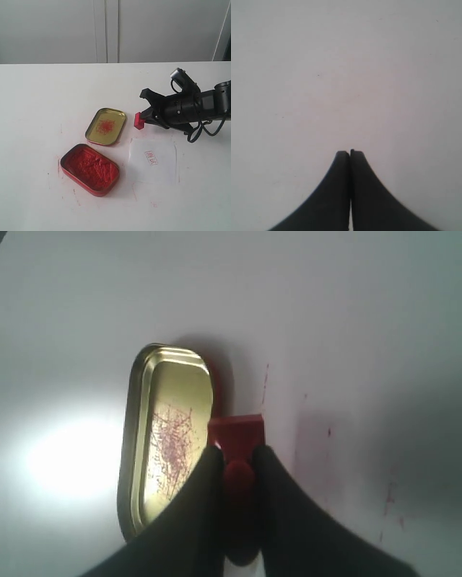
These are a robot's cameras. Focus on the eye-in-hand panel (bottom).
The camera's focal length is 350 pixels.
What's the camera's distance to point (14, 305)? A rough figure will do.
Somewhere near 0.42 m.
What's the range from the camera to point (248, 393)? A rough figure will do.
Depth: 0.17 m.
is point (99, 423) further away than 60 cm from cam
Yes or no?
No.
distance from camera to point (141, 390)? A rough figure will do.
0.23 m or so.
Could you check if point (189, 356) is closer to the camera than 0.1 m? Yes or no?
No.
